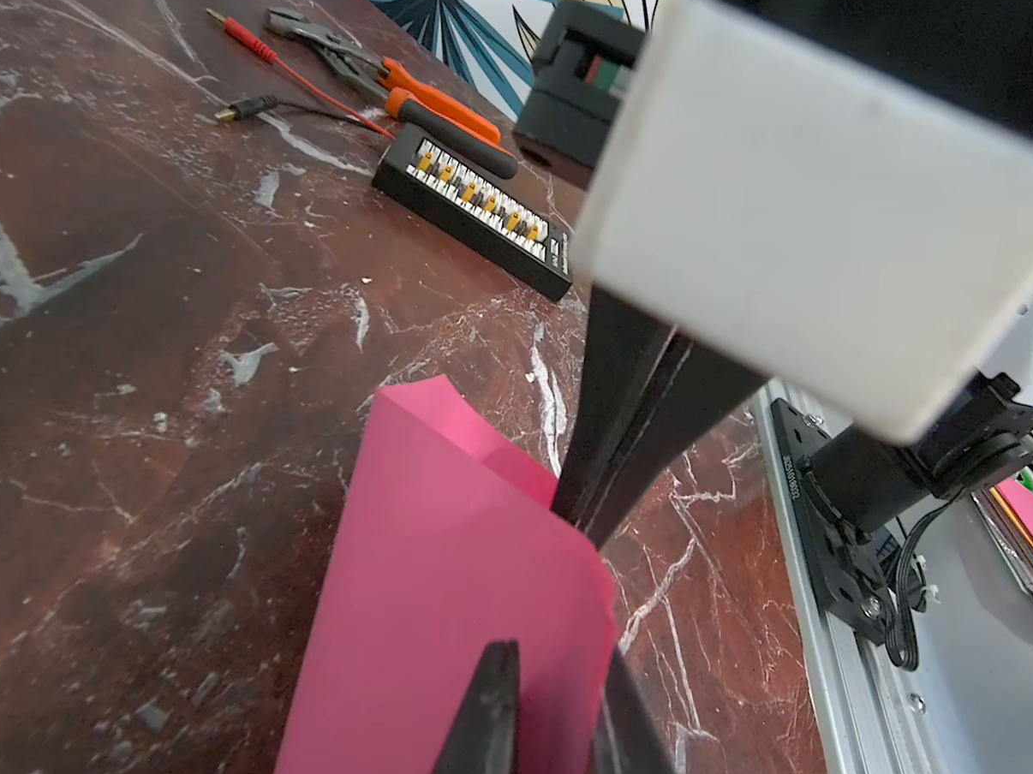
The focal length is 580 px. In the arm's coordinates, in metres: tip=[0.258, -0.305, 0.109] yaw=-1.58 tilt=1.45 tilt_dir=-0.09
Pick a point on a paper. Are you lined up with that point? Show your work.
Paper: pixel (386, 688)
Spot straight below the gripper: (547, 659)
Gap right in the picture ≈ -0.013 m
Gap up in the picture ≈ 0.008 m, after correcting for the viewing angle (in raw pixels, the point is below the landing spot)
Picture right, in the arm's axes = (cos(yaw), sin(yaw)) = (cos(-1.58), sin(-1.58)) = (-0.009, -1.000)
Picture up, in the arm's axes = (-sin(yaw), cos(yaw)) = (1.000, -0.009)
Move = gap right × picture right + gap up × picture up = -0.013 × (-0.009, -1.000) + 0.008 × (1.000, -0.009) = (0.008, 0.013) m
Target = tip + move = (0.258, -0.305) + (0.008, 0.013) = (0.266, -0.292) m
Distance to move = √(0.008² + 0.013²) = 0.015 m
Lined up (within 0.02 m)? 0.015 < 0.02, so yes
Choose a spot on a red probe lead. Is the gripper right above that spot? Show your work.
Red probe lead: pixel (237, 32)
Spot straight below the gripper: (547, 659)
Gap right in the picture ≈ -0.183 m
Gap up in the picture ≈ 0.362 m
Picture right, in the arm's axes = (cos(yaw), sin(yaw)) = (cos(-1.58), sin(-1.58)) = (-0.009, -1.000)
Picture up, in the arm's axes = (-sin(yaw), cos(yaw)) = (1.000, -0.009)
Move = gap right × picture right + gap up × picture up = -0.183 × (-0.009, -1.000) + 0.362 × (1.000, -0.009) = (0.364, 0.180) m
Target = tip + move = (0.258, -0.305) + (0.364, 0.180) = (0.622, -0.125) m
Distance to move = √(0.364² + 0.180²) = 0.406 m
Lined up (within 0.02 m)? 0.406 ≥ 0.02, so no
